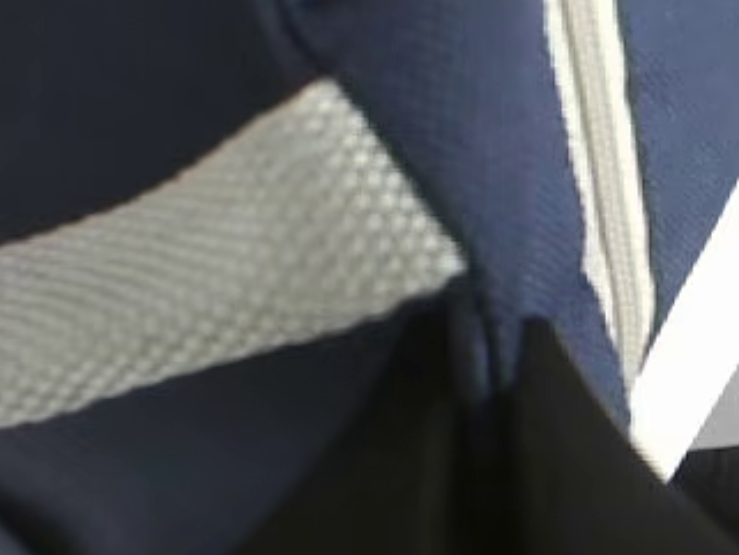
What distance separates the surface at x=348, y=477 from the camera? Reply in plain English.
Relative to the camera, the surface at x=348, y=477 sits at a depth of 8.7 cm.
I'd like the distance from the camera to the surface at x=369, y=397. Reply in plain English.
The surface at x=369, y=397 is at a depth of 10.0 cm.
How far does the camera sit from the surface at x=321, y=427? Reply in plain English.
In this image, the depth of the surface at x=321, y=427 is roughly 13.2 cm.
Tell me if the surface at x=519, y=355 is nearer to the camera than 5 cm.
No.
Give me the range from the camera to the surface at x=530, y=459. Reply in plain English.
The surface at x=530, y=459 sits 9.0 cm from the camera.
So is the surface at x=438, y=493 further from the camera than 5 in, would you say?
No.
